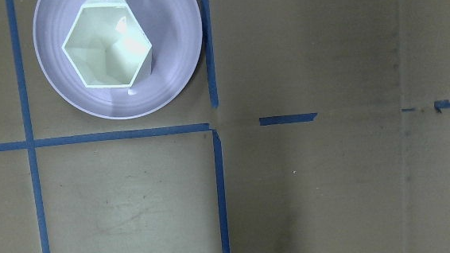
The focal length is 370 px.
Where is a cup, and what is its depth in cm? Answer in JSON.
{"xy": [106, 46], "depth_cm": 45.4}
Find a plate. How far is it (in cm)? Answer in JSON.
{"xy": [176, 77], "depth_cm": 45.4}
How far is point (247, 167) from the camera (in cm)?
47.6
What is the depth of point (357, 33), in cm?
45.4
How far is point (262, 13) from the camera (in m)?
0.45
